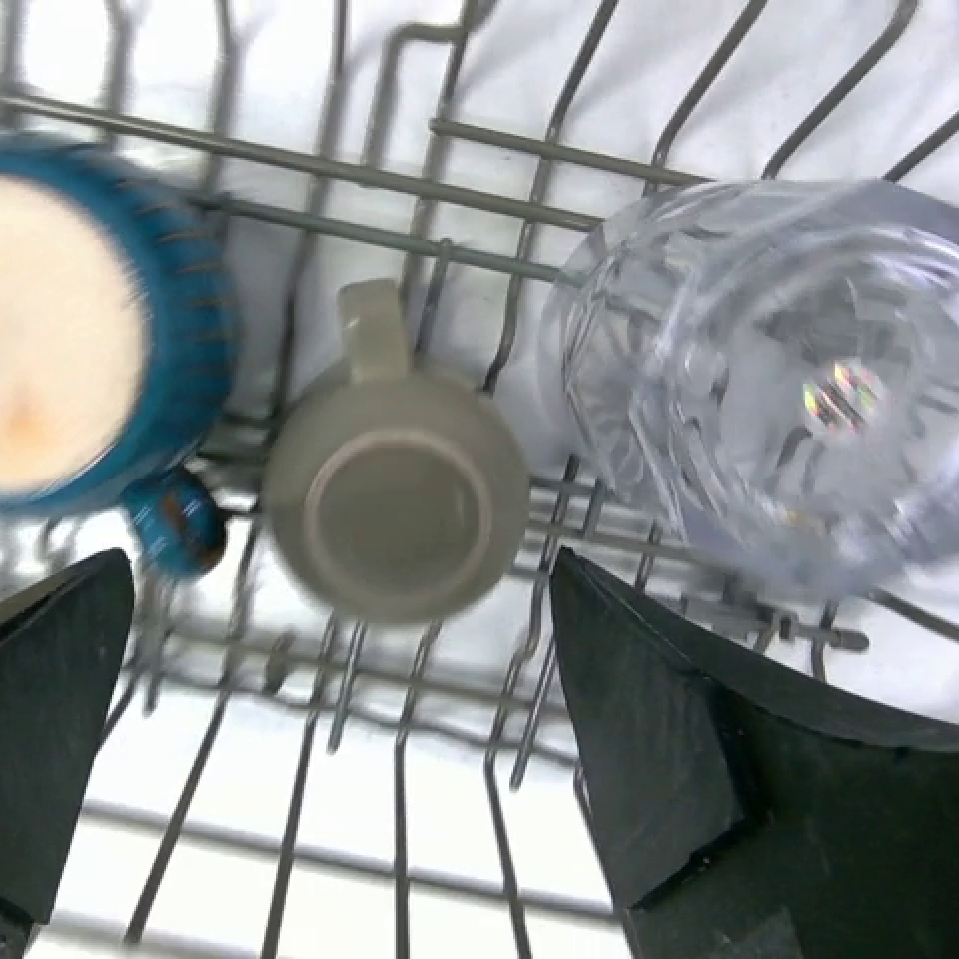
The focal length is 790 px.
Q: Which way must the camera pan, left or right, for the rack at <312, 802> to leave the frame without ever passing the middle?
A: right
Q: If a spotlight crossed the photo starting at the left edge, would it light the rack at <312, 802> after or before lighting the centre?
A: before
